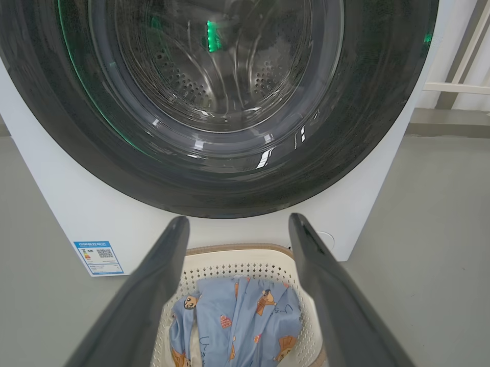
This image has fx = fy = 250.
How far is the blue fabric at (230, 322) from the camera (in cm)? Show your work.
Real size ≈ 20.7 cm
Opposite edges: (173, 322), (300, 322)
Apparent size = 300 - 173 = 127 px
Depth = focal length * real size / apparent size = 250 * 20.7 / 127 = 40.7 cm
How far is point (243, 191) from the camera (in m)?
0.384
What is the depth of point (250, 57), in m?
0.352
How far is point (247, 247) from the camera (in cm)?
47.2
